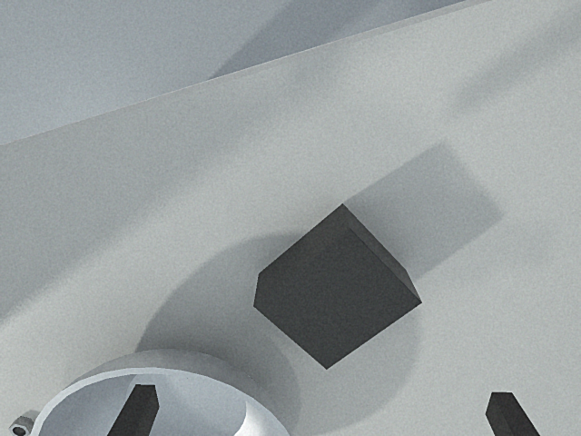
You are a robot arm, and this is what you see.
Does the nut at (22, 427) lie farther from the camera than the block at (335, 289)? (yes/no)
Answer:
Yes.
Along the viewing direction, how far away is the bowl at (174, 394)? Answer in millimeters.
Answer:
Around 202 millimeters.
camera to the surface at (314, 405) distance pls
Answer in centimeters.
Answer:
Around 20.9 centimeters.
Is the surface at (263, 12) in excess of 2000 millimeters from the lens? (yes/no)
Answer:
No.
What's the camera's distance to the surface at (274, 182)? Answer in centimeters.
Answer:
Around 16.3 centimeters.
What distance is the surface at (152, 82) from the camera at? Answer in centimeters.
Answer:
Around 94.3 centimeters.
